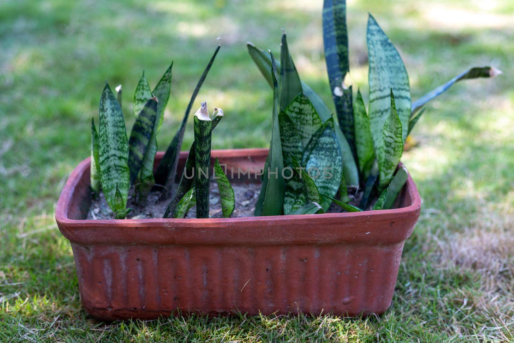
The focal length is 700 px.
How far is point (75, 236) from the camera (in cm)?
92.0
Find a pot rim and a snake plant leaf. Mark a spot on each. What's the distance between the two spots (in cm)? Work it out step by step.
Pot rim: at (217, 222), depth ≈ 90.7 cm
Snake plant leaf: at (274, 164), depth ≈ 96.7 cm
Gap across the image ≈ 10.8 cm
Depth gap = 96.7 - 90.7 = 6.0 cm
Total distance = √(gap across the image² + depth gap²) = √(10.8² + 6.0²) = 12.4 cm
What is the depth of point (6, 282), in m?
1.08
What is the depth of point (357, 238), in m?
0.93
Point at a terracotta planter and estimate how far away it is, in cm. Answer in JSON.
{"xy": [235, 257], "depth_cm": 94.7}
